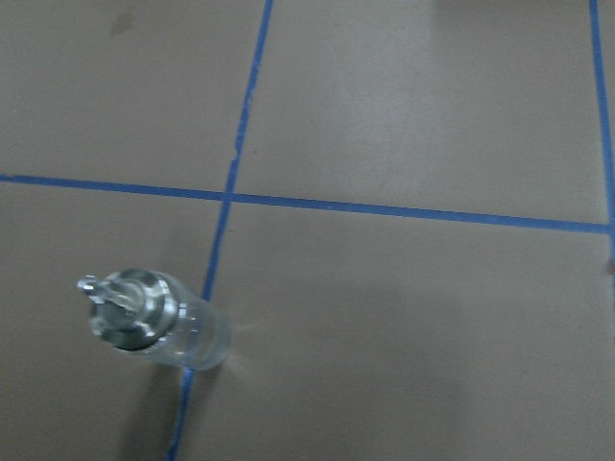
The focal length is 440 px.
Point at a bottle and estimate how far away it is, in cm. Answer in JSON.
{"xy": [146, 314], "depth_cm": 30.2}
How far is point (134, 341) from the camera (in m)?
0.30
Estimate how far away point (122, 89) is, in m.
0.55
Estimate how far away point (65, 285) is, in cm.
46.7
